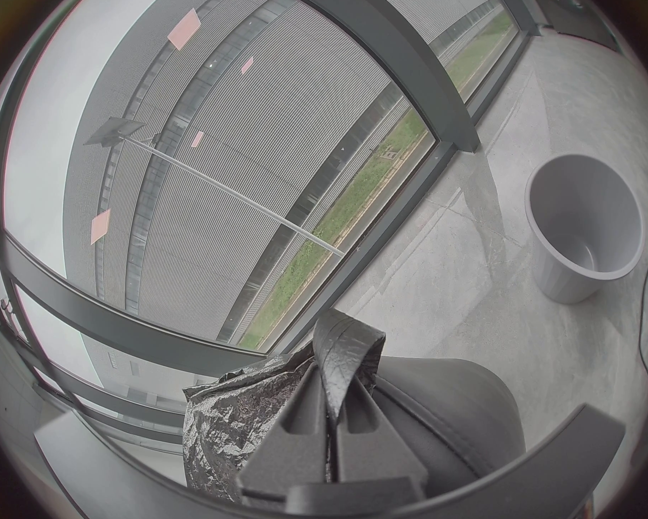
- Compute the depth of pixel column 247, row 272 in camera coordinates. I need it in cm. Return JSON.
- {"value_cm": 68.7}
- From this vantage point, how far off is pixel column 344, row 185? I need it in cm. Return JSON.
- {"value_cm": 62.7}
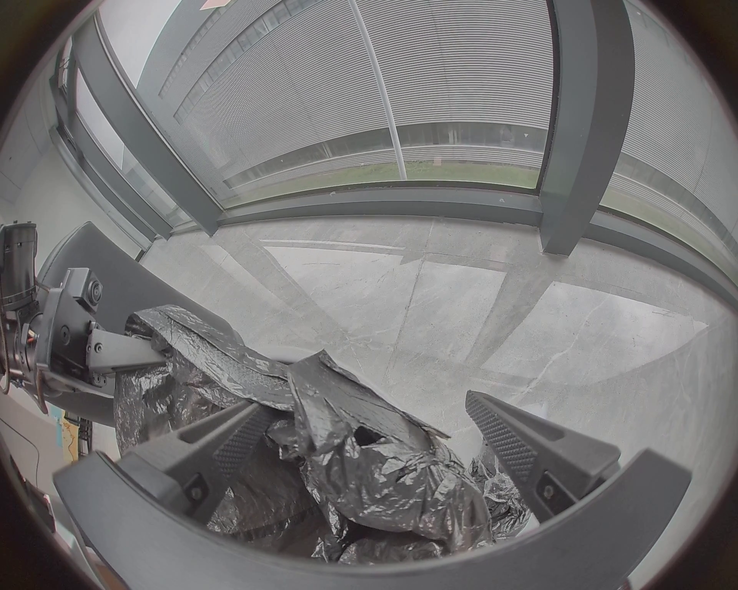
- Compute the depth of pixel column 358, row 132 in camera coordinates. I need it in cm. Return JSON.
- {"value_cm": 40.7}
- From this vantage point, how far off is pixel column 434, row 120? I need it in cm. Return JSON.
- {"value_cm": 32.5}
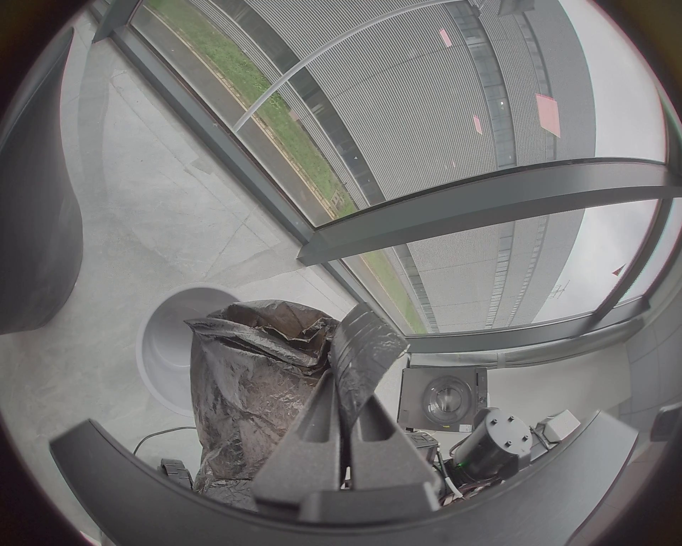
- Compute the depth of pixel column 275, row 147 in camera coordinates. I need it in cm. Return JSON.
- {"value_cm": 53.7}
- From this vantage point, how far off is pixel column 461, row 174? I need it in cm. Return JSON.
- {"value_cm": 47.9}
